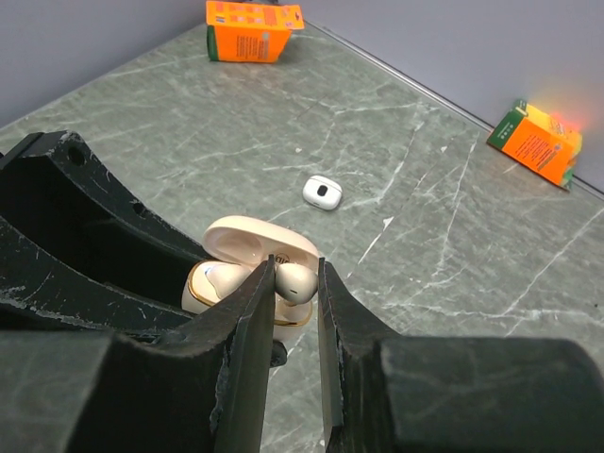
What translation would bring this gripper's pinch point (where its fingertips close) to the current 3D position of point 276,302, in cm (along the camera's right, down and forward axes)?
(-0.8, 1.4, 0.7)

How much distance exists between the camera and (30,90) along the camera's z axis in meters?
0.553

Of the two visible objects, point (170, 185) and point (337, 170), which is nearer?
point (170, 185)

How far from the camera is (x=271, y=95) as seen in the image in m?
0.635

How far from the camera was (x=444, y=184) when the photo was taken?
0.593 m

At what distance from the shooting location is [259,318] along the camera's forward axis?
0.114 m

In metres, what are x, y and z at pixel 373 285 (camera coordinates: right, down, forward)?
(0.084, 0.080, 0.484)

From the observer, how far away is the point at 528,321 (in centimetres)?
49.3

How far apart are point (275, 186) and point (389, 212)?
17.2 cm

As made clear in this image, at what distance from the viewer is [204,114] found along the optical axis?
1.935 feet

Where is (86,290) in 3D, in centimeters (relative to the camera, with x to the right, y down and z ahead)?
(-7.4, 2.2, 12.3)

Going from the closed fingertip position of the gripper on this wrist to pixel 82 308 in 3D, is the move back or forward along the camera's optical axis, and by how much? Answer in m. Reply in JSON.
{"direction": "back", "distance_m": 0.030}

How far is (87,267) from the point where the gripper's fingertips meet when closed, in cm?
9.0

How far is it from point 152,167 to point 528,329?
1.834ft

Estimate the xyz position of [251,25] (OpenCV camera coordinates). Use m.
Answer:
(-0.095, -0.330, 0.614)

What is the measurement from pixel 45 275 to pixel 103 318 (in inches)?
0.88

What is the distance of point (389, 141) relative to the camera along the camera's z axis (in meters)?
0.623

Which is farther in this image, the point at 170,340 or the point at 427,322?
the point at 427,322

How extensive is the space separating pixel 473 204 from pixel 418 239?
12.4cm

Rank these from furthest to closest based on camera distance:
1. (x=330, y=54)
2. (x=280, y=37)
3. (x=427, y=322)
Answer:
(x=330, y=54)
(x=280, y=37)
(x=427, y=322)

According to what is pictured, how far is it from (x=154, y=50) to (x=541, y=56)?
0.645 meters

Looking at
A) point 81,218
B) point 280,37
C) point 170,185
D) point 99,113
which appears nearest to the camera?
point 81,218

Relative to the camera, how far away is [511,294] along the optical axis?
0.509 metres

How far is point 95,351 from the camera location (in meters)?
0.036

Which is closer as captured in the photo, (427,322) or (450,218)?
(427,322)

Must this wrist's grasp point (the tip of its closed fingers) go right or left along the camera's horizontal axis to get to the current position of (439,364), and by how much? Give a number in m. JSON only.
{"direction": "right", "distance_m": 0.017}

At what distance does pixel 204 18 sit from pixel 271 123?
334 millimetres
